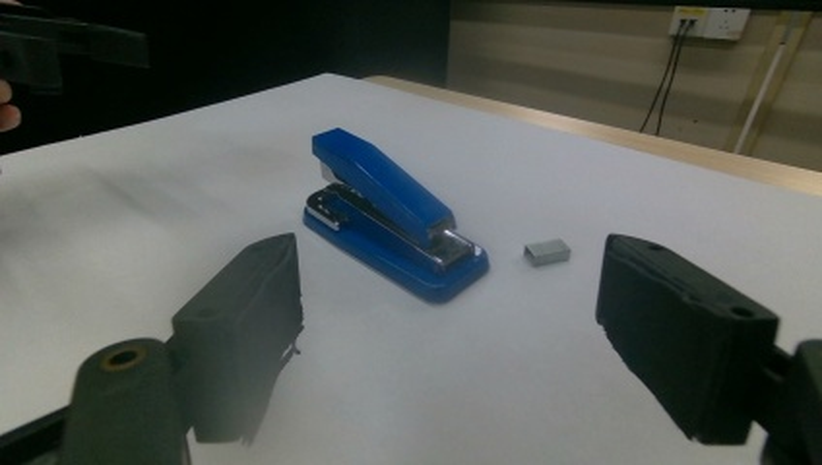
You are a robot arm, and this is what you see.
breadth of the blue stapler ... 2.2 in
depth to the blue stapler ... 10.2 in
